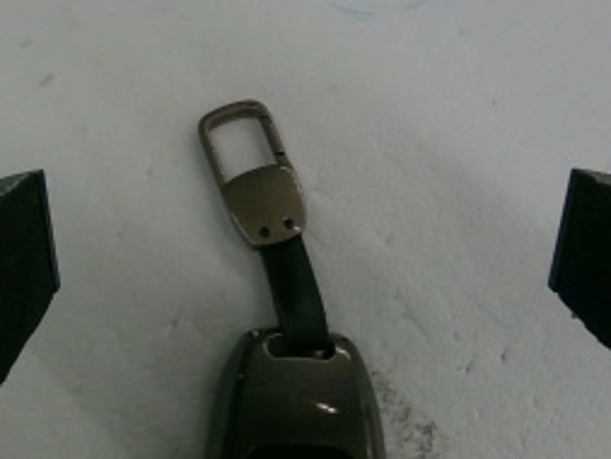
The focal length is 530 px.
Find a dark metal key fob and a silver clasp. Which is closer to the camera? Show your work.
Dark metal key fob: pixel (298, 404), depth ≈ 11.5 cm
Silver clasp: pixel (262, 194), depth ≈ 13.9 cm
Comparison: 11.5 < 13.9
Closer: dark metal key fob
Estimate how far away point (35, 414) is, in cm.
12.8
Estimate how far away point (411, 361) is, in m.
0.136
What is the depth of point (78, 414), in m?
0.129
